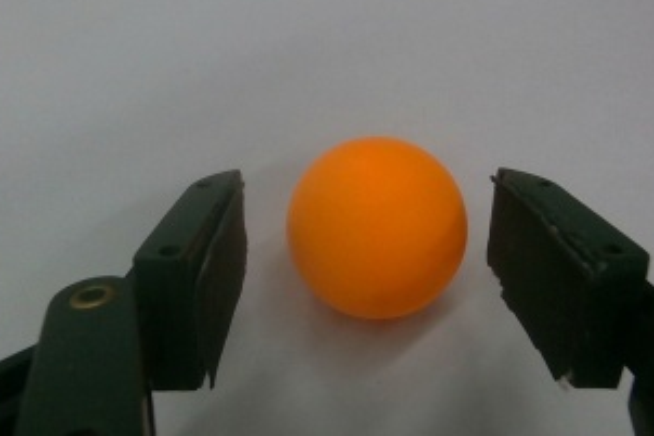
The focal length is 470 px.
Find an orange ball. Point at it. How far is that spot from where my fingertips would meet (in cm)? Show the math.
Where the fingertips would meet: pixel (363, 207), depth ~ 11.4 cm
Orange ball: pixel (377, 228), depth ~ 9.3 cm
Forward = object depth - fingertip depth = 9.3 - 11.4 = -2.1 cm
Right of the fingertips ~ 0.1 cm
Down from the fingertips ~ 0.3 cm
Total distance = sqrt(forward**2 + right**2 + down**2) = sqrt((-2.1)**2 + 0.1**2 + 0.3**2) = 2.1 cm
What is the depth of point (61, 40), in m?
0.158
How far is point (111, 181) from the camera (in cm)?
13.1
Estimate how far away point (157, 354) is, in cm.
6.8
